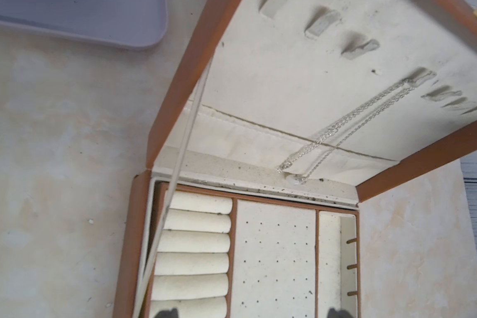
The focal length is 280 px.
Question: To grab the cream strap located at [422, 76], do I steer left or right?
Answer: right

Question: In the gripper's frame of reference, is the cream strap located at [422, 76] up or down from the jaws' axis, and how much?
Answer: 5.5 centimetres up

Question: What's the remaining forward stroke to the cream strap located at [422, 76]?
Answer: approx. 9.7 centimetres

